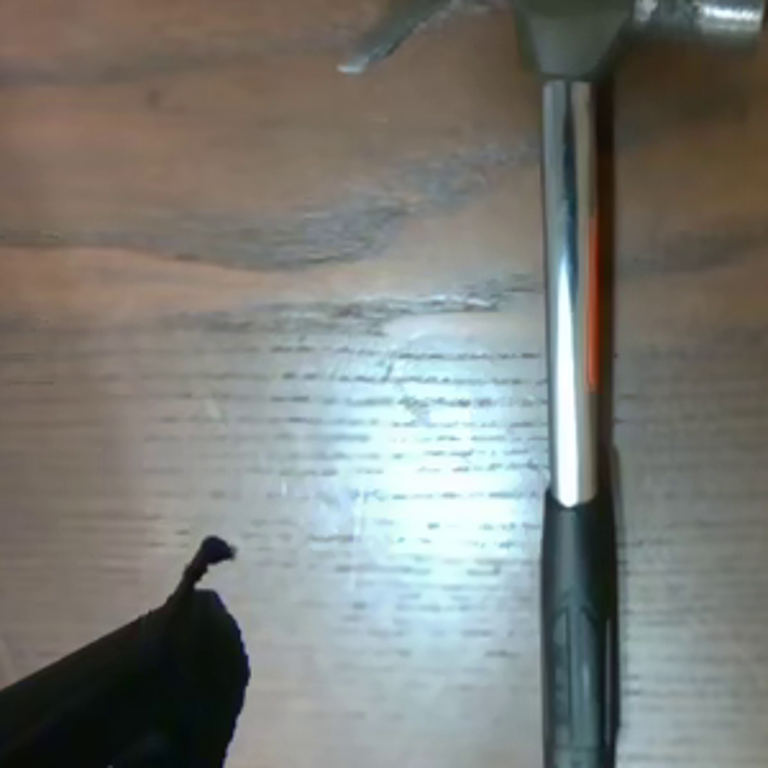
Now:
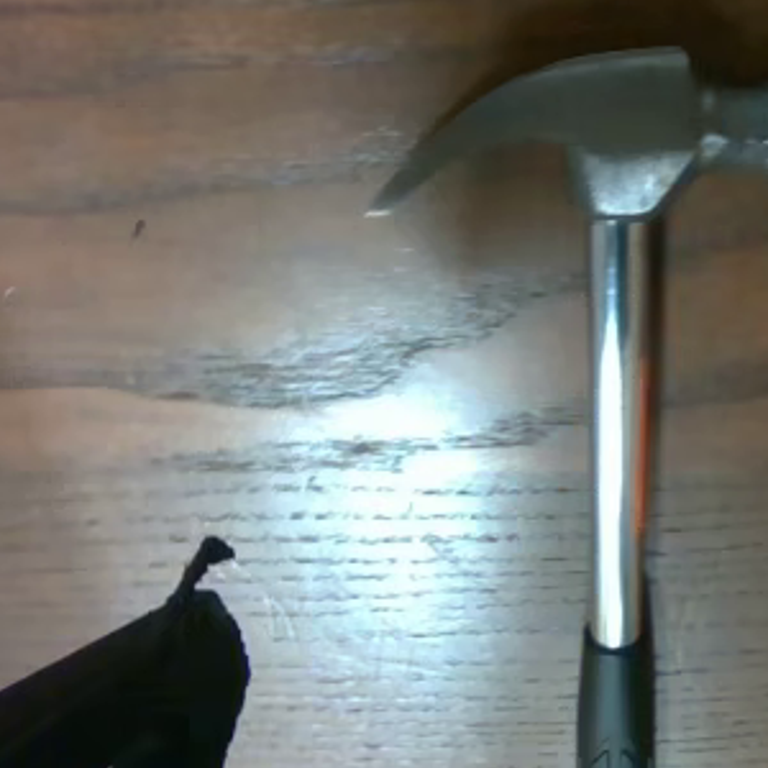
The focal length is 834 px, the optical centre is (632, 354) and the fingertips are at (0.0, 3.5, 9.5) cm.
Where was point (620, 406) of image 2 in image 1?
[573, 270]
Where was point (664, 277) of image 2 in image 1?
[613, 145]
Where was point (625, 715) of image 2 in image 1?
[583, 575]
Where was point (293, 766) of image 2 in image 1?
[287, 624]
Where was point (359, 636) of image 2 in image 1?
[345, 495]
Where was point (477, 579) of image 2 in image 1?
[451, 443]
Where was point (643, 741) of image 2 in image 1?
[604, 605]
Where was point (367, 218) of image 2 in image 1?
[343, 81]
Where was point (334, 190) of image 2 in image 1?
[318, 61]
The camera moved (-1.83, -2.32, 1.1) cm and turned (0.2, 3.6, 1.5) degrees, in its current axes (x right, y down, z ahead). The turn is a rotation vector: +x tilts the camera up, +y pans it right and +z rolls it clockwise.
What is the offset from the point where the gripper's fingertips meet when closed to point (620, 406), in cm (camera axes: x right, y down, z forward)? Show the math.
Same point in image 1: (573, 270)
Lens distortion: small
With the camera's turn undone = (573, 270) rotated by (-0.2, -3.6, -1.5) degrees = (518, 275)
Parallax in y = 275 - 406 = -131 px
Pixels from centre = 275 - 354 = -79 px
Depth = (focal length · move down - pixels from centre · move ahead) / parallax = (834 · (-2.32) - (-79) · 1.1) / (-131) = (-1934.88 - (-86.9)) / (-131) = -1847.98 / (-131) = 14.1 cm
Right of the camera = (x - centre x) · depth / focal length = (620 - 632) · 14.1 / 834 = -0.2 cm
Down from the camera = (y - centre y) · depth / focal length = (406 - 354) · 14.1 / 834 = 0.9 cm
From the fingertips = (right, down, depth) - fingertips = (-0.2, 0.9, 14.1) - (0.0, 3.5, 9.5) = (-0.2, -2.6, 4.6) cm
Between the fingers? no
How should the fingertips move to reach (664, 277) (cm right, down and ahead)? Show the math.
Same point in image 1: (613, 145)
Lens distortion: small
With the camera's turn undone = (613, 145) rotated by (-0.2, -3.6, -1.5) degrees = (555, 149)
Parallax in y = 149 - 277 = -128 px
Pixels from centre = 149 - 354 = -205 px
Depth = (focal length · move down - pixels from centre · move ahead) / parallax = (834 · (-2.32) - (-205) · 1.1) / (-128) = (-1934.88 - (-225.5)) / (-128) = -1709.38 / (-128) = 13.4 cm
Right of the camera = (x - centre x) · depth / focal length = (664 - 632) · 13.4 / 834 = 0.5 cm
Down from the camera = (y - centre y) · depth / focal length = (277 - 354) · 13.4 / 834 = -1.2 cm
From the fingertips = (right, down, depth) - fingertips = (0.5, -1.2, 13.4) - (0.0, 3.5, 9.5) = (0.5, -4.7, 3.9) cm
Between the fingers? no
